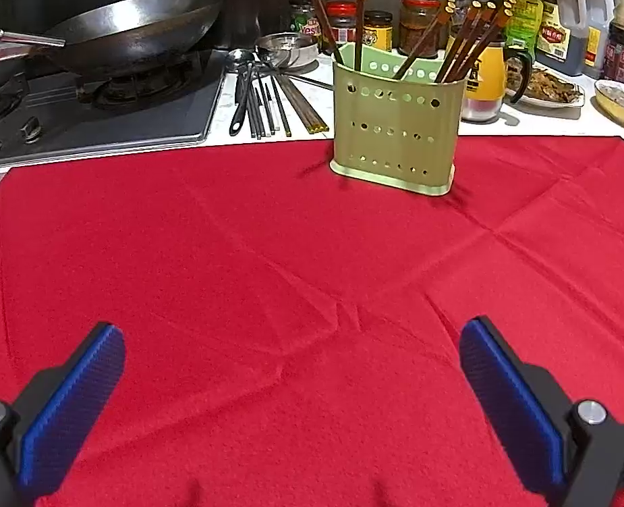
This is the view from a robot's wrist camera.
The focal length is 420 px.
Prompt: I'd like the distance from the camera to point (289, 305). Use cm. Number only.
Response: 33.7

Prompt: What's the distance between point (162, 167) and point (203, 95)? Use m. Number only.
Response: 0.217

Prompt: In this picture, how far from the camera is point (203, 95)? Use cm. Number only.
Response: 63.6

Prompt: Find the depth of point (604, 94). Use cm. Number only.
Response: 60.5

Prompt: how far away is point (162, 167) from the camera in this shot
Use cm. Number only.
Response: 48.5

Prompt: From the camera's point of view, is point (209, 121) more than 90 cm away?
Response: nope

